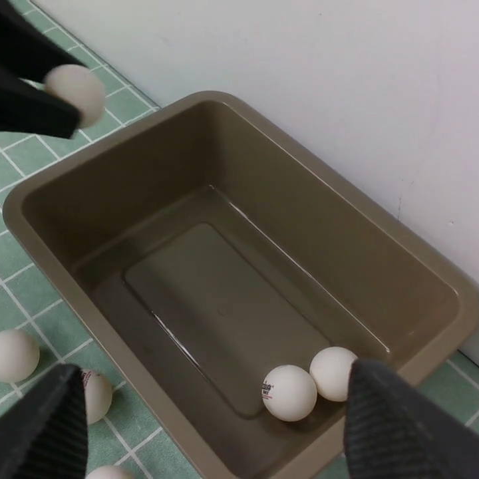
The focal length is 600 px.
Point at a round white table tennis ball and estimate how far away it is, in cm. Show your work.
Position in the image: (289, 394)
Edges: (289, 365), (289, 421)
Apparent size = 421 - 365 = 56 px
Physical size: about 3.9 cm
Depth = focal length * physical size / apparent size = 600 * 3.9 / 56 = 41.8 cm
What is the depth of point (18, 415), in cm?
9.4
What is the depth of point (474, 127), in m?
0.372
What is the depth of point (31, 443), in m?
0.085
